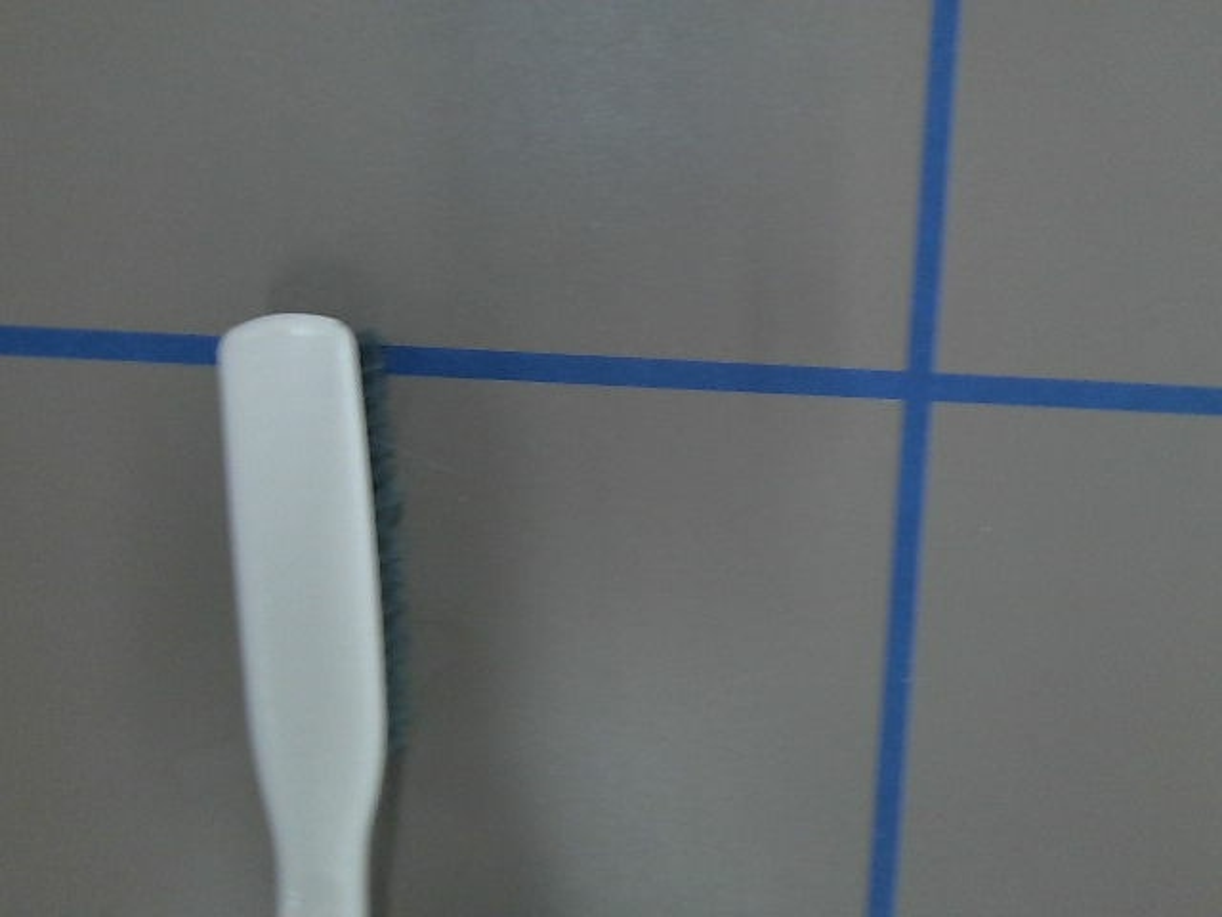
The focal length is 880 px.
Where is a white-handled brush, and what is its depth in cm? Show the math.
Pixel: (302, 520)
Opposite edges: (240, 622), (383, 610)
Apparent size = sqrt((383 - 240)^2 + (622 - 610)^2) = 144 px
Actual size: about 4.5 cm
Distance from the camera = focal length * actual size / apparent size = 880 * 4.5 / 144 = 27.5 cm
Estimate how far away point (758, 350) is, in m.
0.324
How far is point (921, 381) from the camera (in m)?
0.328
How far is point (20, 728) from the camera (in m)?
0.307
